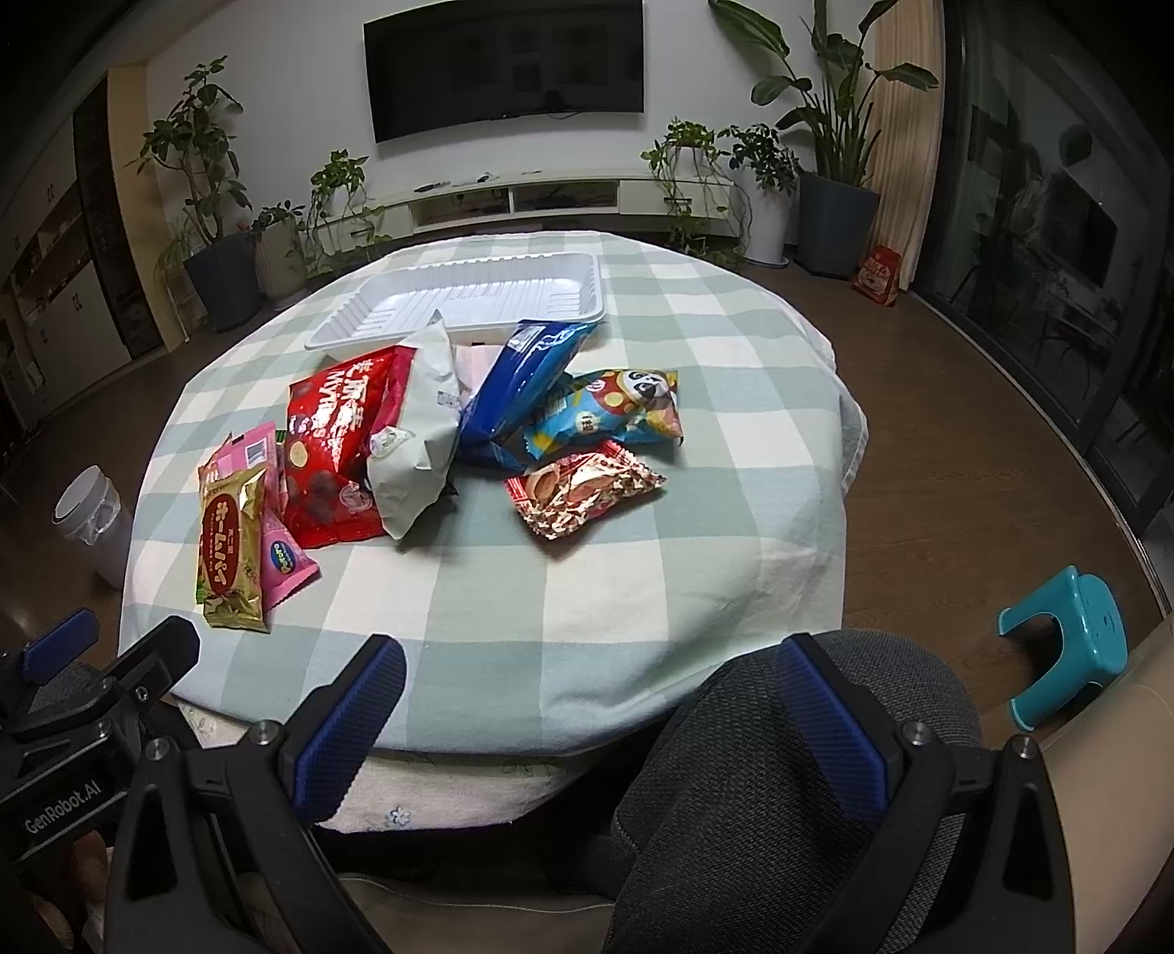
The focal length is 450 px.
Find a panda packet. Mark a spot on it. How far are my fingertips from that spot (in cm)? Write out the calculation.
Where the fingertips would meet: pixel (592, 632), depth ≈ 12.9 cm
Panda packet: pixel (629, 405), depth ≈ 25.0 cm
Ahead = object depth - fingertip depth = 25.0 - 12.9 = 12.1 cm
Right of the fingertips ≈ 2.2 cm
Down from the fingertips ≈ -9.4 cm
Total distance = √(ahead² + right² + down²) = √(12.1² + 2.2² + (-9.4)²) = 15.5 cm
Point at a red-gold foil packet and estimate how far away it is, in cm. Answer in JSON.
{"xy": [577, 488], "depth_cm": 22.4}
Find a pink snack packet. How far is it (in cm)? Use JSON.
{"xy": [287, 568], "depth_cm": 19.5}
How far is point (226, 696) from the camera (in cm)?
15.3
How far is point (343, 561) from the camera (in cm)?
21.2
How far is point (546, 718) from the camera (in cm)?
16.1
